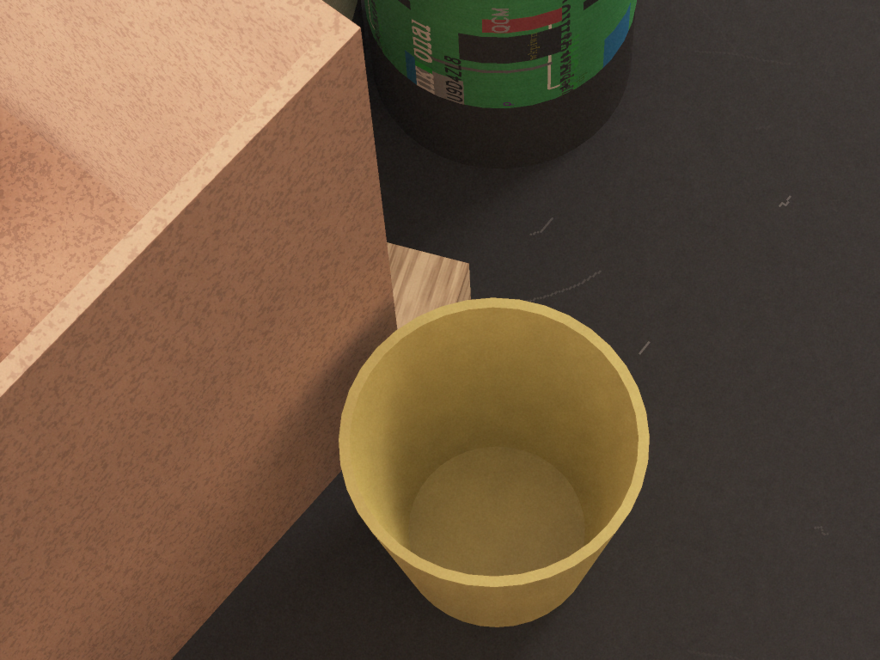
How much distance lies between pixel (550, 403) and the cup seen at (494, 455), point to point?
Options: 29.4 centimeters | 7.3 centimeters | 3.7 centimeters | 14.7 centimeters
Answer:
3.7 centimeters
Tell me the distance between the camera and the cup seen at (494, 455).
Options: 70.7 centimeters | 114.2 centimeters | 43.7 centimeters | 27.1 centimeters
Answer:
70.7 centimeters
distance pixel (510, 603) and pixel (35, 480)
Options: 8.6 centimeters | 16.8 centimeters
Answer:
16.8 centimeters
Pick the nearer of pixel (271, 95) and pixel (827, 143).
Options: pixel (271, 95) | pixel (827, 143)
Answer:
pixel (271, 95)
How far back from the lens is pixel (322, 300)?
Options: 60.6 centimeters | 31.3 centimeters | 117.4 centimeters | 16.2 centimeters
Answer:
60.6 centimeters
How far off is pixel (550, 403) from whoever took this picture?
Options: 136.8 centimeters | 96.4 centimeters | 67.9 centimeters | 47.8 centimeters
Answer:
67.9 centimeters
